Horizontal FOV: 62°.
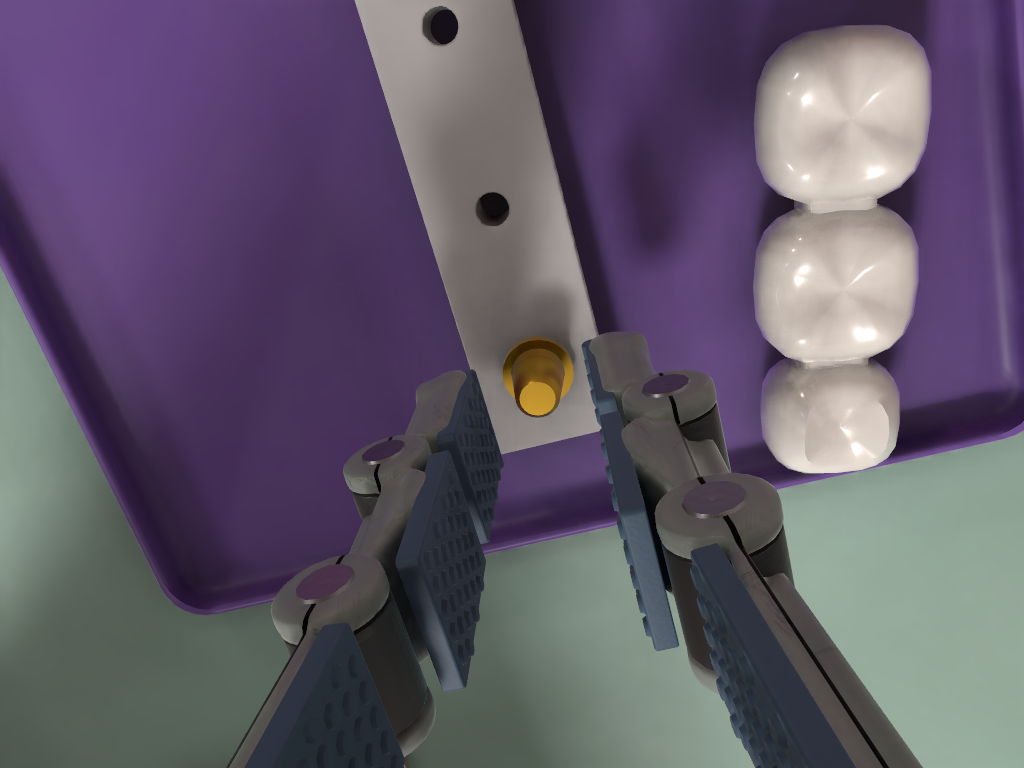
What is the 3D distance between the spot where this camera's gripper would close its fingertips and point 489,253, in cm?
5.2

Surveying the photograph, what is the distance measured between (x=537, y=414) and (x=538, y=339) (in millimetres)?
20

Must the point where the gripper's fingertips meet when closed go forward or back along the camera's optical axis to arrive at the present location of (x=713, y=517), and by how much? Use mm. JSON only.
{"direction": "back", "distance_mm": 64}

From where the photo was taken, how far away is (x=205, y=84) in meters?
0.200

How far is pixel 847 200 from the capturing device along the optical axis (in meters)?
0.187

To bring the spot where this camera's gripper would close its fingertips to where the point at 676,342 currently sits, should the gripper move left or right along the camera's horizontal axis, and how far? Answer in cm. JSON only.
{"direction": "right", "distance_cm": 3.6}

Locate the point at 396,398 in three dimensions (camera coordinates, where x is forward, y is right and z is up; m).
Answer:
(0.227, -0.031, -0.004)

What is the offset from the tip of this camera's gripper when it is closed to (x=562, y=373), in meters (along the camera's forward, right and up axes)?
(0.031, 0.006, 0.015)

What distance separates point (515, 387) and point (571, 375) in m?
0.018

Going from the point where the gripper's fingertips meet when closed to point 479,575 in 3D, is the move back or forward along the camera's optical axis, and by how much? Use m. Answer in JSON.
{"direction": "back", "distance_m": 0.021}

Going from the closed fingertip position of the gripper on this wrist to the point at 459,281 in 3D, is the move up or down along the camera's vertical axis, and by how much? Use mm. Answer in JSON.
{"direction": "up", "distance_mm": 36}

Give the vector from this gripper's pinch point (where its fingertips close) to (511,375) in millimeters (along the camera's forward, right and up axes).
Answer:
(36, -6, 14)

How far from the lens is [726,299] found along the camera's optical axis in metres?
0.215

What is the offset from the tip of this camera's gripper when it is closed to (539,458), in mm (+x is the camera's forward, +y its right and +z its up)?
(62, 2, -8)

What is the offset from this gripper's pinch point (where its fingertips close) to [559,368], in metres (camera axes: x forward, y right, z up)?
(0.029, 0.005, 0.016)

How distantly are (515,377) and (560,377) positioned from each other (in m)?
0.010

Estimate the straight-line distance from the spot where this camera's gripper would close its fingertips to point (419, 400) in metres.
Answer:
0.028

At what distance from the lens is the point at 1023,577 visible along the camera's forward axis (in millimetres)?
245

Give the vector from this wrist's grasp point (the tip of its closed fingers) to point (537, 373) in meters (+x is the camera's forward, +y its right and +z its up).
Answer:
(0.021, 0.000, 0.014)

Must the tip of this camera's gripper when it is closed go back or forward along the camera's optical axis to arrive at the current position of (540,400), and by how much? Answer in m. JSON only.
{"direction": "forward", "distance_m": 0.021}
